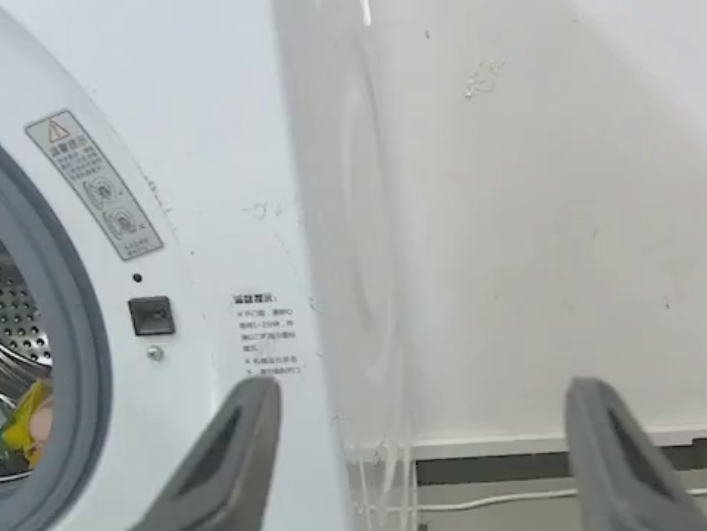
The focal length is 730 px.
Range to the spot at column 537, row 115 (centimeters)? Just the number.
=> 86.3
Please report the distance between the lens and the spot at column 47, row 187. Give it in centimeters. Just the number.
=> 39.5
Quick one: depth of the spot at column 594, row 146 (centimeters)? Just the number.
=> 86.3
